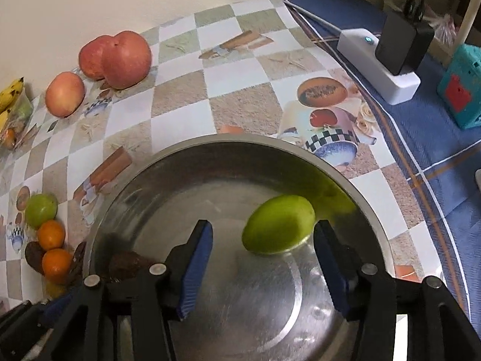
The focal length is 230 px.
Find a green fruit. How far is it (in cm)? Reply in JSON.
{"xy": [282, 222], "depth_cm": 14.1}
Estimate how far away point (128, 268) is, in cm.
14.0
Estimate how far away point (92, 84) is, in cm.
29.6
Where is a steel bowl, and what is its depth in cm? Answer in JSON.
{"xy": [263, 329], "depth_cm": 14.1}
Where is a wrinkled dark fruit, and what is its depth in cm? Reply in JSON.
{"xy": [123, 266], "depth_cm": 14.0}
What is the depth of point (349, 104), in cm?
21.3
